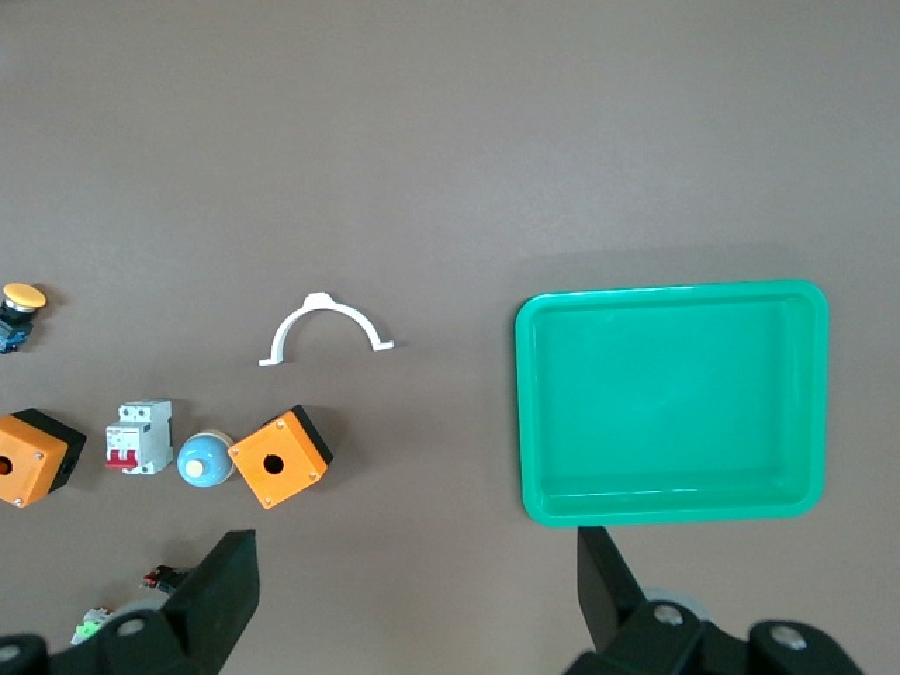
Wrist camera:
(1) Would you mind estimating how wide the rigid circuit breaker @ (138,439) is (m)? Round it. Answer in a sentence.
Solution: The rigid circuit breaker @ (138,439) has a width of 0.07 m.
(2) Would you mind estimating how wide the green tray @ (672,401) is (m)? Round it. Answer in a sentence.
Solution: The green tray @ (672,401) has a width of 0.33 m.
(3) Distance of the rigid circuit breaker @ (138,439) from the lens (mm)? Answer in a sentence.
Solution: The depth of the rigid circuit breaker @ (138,439) is 575 mm.
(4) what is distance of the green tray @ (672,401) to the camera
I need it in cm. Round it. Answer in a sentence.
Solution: From the lens, the green tray @ (672,401) is about 62 cm away.
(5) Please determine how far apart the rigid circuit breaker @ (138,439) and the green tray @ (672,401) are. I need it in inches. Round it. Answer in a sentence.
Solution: Measured in 3D, the distance from the rigid circuit breaker @ (138,439) to the green tray @ (672,401) is 23 in.
